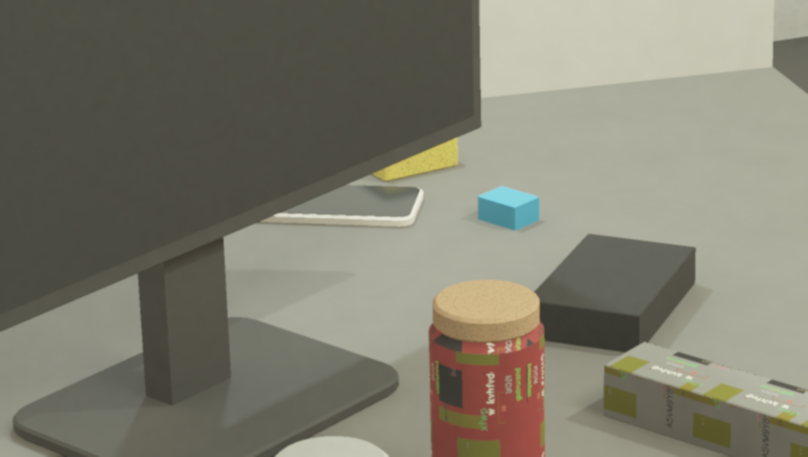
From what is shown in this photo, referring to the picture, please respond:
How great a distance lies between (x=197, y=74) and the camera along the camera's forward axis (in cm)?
165.2

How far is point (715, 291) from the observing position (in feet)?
6.226

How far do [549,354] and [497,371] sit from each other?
0.957ft

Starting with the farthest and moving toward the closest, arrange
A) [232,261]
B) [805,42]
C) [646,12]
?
[805,42], [646,12], [232,261]

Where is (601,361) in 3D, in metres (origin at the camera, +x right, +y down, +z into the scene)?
(0.134, 0.090, 1.791)

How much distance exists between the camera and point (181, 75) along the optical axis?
5.384ft

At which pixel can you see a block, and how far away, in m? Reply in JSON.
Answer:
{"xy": [508, 208], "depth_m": 2.016}

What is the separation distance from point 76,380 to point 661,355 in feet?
1.302

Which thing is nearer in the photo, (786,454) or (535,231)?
(786,454)

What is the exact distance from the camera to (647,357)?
5.592 feet

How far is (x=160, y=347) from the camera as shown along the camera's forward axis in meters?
1.709

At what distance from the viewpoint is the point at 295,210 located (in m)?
2.046

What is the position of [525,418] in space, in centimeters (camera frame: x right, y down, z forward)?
(7.1, 11.1, 153.4)

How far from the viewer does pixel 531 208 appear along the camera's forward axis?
202.6 cm

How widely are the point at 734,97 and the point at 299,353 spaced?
0.653 metres

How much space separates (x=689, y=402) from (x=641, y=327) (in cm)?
14.4

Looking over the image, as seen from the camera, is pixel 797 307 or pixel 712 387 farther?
pixel 797 307

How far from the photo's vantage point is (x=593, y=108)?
7.485 ft
